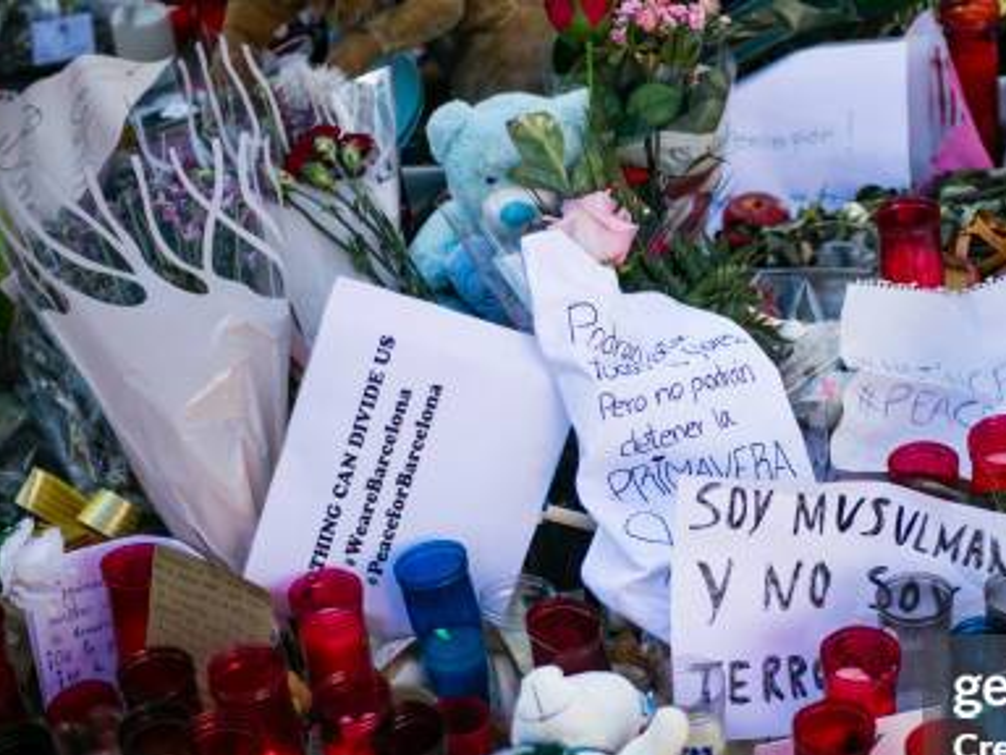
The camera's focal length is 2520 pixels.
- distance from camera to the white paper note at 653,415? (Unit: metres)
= 1.88
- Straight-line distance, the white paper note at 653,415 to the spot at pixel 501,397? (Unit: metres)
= 0.12
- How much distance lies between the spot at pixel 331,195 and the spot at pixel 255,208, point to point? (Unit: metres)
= 0.09
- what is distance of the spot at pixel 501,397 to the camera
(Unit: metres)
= 1.90
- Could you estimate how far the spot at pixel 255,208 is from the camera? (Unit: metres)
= 1.96
